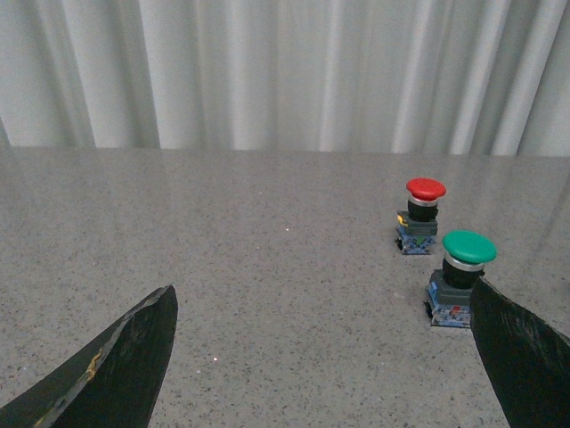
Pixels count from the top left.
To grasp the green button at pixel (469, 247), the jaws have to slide right.
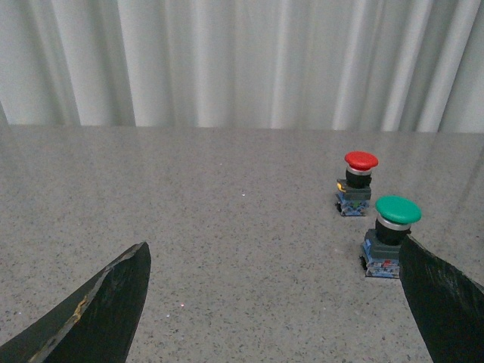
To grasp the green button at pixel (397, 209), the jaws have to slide right.
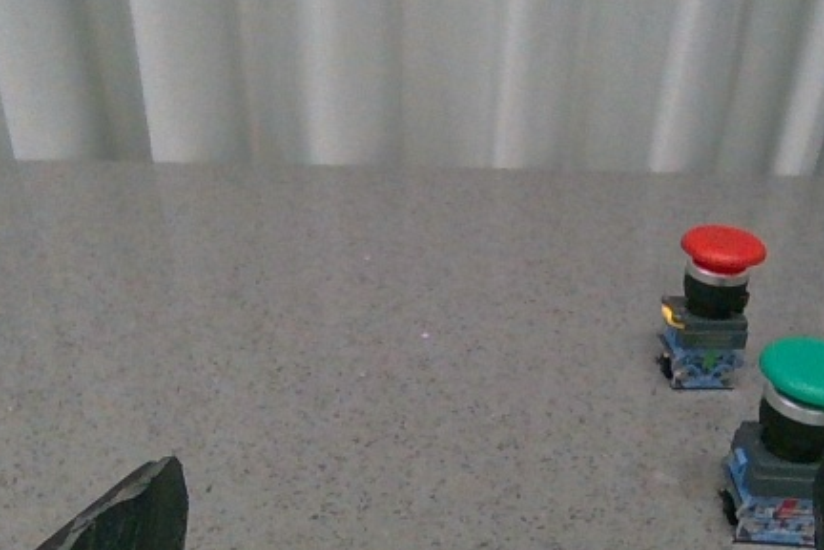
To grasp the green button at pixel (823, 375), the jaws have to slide right.
